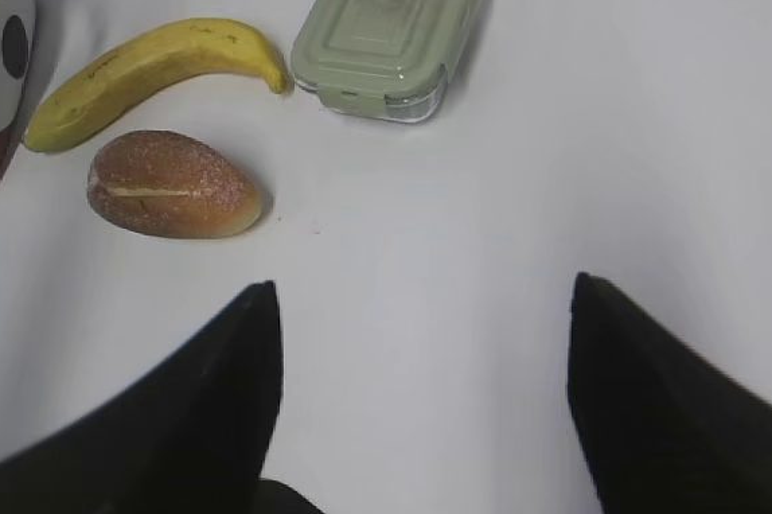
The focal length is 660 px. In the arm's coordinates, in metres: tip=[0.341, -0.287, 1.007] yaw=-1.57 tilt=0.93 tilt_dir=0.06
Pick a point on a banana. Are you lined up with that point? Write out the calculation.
Banana: pixel (145, 71)
Going straight down, the gripper lands at: (460, 469)
Offset right in the picture ≈ -0.213 m
Offset up in the picture ≈ 0.270 m
Picture right, in the arm's axes = (cos(yaw), sin(yaw)) = (cos(-1.57), sin(-1.57)) = (0.001, -1.000)
Picture up, in the arm's axes = (-sin(yaw), cos(yaw)) = (1.000, 0.001)
Move = offset right × picture right + offset up × picture up = -0.213 × (0.001, -1.000) + 0.270 × (1.000, 0.001) = (0.270, 0.213) m
Target = tip + move = (0.341, -0.287) + (0.270, 0.213) = (0.611, -0.074) m
Distance to move = √(0.270² + 0.213²) = 0.344 m
Lined up (within 0.02 m)? 0.344 ≥ 0.02, so no
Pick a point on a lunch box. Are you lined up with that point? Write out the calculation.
Lunch box: pixel (388, 22)
Going straight down, the gripper lands at: (460, 469)
Offset right in the picture ≈ -0.032 m
Offset up in the picture ≈ 0.254 m
Picture right, in the arm's axes = (cos(yaw), sin(yaw)) = (cos(-1.57), sin(-1.57)) = (0.001, -1.000)
Picture up, in the arm's axes = (-sin(yaw), cos(yaw)) = (1.000, 0.001)
Move = offset right × picture right + offset up × picture up = -0.032 × (0.001, -1.000) + 0.254 × (1.000, 0.001) = (0.254, 0.032) m
Target = tip + move = (0.341, -0.287) + (0.254, 0.032) = (0.595, -0.255) m
Distance to move = √(0.254² + 0.032²) = 0.256 m
Lined up (within 0.02 m)? 0.256 ≥ 0.02, so no
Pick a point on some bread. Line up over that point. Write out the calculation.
Bread: pixel (172, 185)
Going straight down, the gripper lands at: (460, 469)
Offset right in the picture ≈ -0.157 m
Offset up in the picture ≈ 0.152 m
Picture right, in the arm's axes = (cos(yaw), sin(yaw)) = (cos(-1.57), sin(-1.57)) = (0.001, -1.000)
Picture up, in the arm's axes = (-sin(yaw), cos(yaw)) = (1.000, 0.001)
Move = offset right × picture right + offset up × picture up = -0.157 × (0.001, -1.000) + 0.152 × (1.000, 0.001) = (0.152, 0.157) m
Target = tip + move = (0.341, -0.287) + (0.152, 0.157) = (0.493, -0.130) m
Distance to move = √(0.152² + 0.157²) = 0.219 m
Lined up before the move (within 0.02 m)? 0.219 ≥ 0.02, so no
